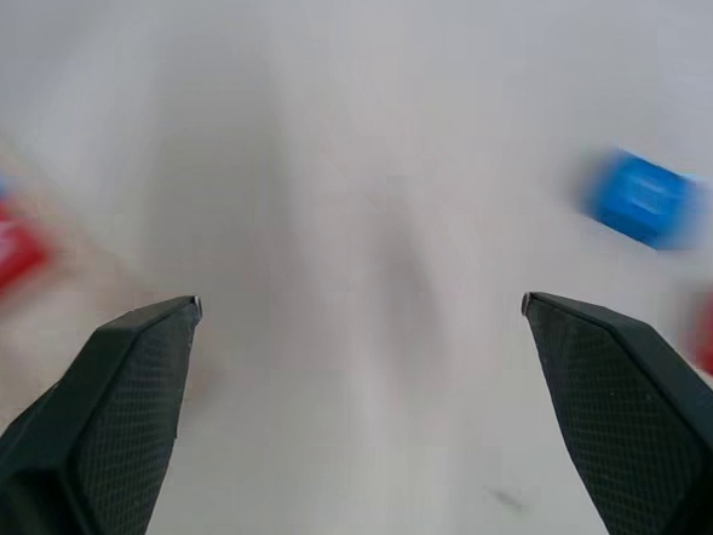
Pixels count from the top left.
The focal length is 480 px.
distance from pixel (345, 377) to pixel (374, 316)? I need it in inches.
0.9in

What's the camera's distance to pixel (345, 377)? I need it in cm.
15.1cm

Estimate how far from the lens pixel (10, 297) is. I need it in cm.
16.6cm

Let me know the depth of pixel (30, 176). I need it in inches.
7.5in

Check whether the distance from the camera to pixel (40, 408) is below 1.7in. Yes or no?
no

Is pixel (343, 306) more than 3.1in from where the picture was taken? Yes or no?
yes

